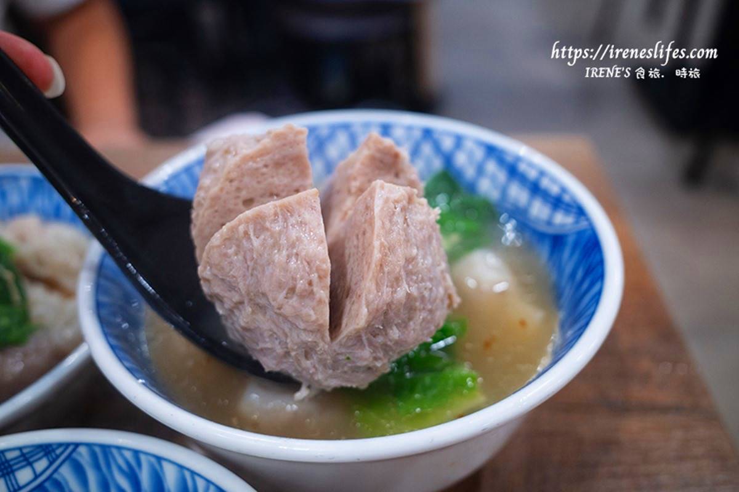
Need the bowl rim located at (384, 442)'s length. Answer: 0.107 m
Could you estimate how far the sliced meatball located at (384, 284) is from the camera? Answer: 0.174 m
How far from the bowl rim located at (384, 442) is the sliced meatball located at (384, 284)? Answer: 0.031 m
